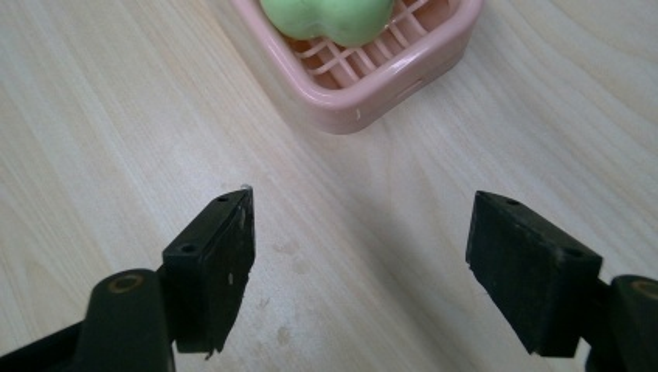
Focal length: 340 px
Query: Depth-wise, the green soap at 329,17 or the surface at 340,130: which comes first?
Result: the green soap at 329,17
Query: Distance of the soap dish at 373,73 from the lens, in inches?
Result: 5.0 in
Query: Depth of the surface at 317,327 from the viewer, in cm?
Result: 15.5 cm
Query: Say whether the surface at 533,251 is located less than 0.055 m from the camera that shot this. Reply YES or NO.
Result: NO
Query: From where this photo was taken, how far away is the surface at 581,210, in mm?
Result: 146 mm
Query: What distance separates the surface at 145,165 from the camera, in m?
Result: 0.171 m
